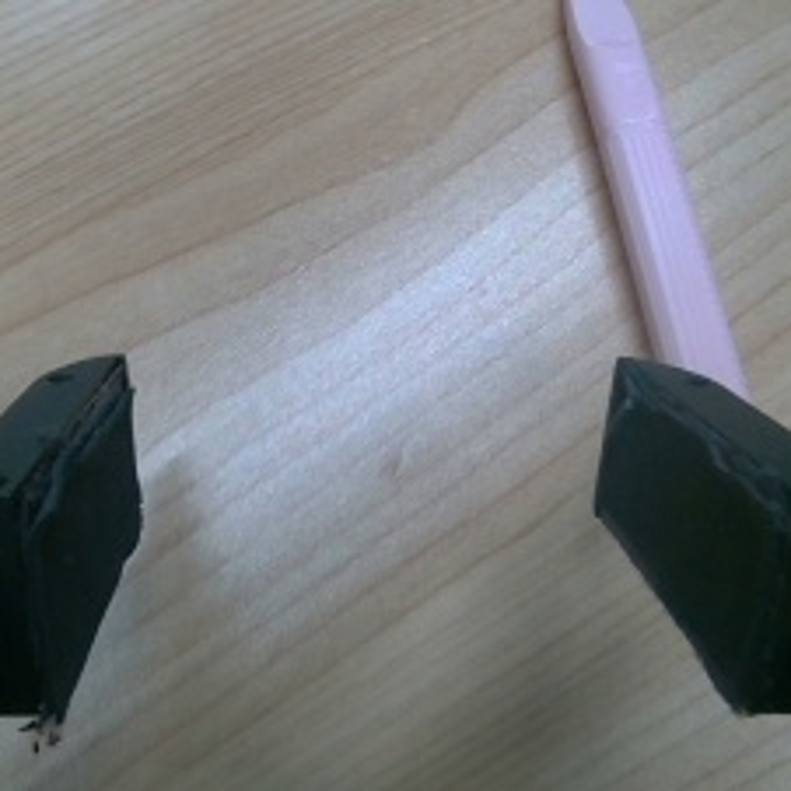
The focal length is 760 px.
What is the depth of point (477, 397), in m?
0.131
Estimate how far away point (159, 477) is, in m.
0.125
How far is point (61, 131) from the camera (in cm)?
14.2
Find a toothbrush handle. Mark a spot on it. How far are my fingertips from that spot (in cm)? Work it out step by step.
Where the fingertips would meet: pixel (389, 433), depth: about 11.2 cm
Toothbrush handle: pixel (656, 211), depth: about 13.8 cm
Forward = object depth - fingertip depth = 13.8 - 11.2 = 2.6 cm
Right of the fingertips: about 5.1 cm
Down from the fingertips: about -4.0 cm
Distance = sqrt(forward^2 + right^2 + down^2) = sqrt(2.6^2 + 5.1^2 + (-4.0)^2) = 7.0 cm
